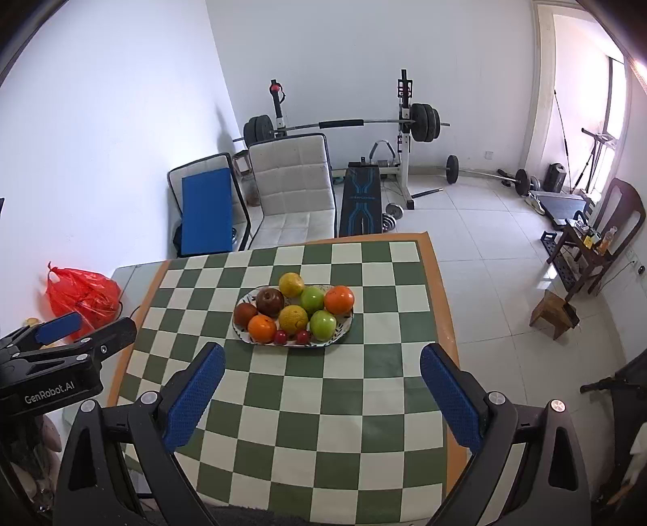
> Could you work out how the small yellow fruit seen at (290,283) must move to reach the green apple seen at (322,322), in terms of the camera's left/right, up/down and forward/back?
2.6 inches right, then 2.9 inches down, then 2.0 inches back
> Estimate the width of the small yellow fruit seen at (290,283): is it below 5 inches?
yes
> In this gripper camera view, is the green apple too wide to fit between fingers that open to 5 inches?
no
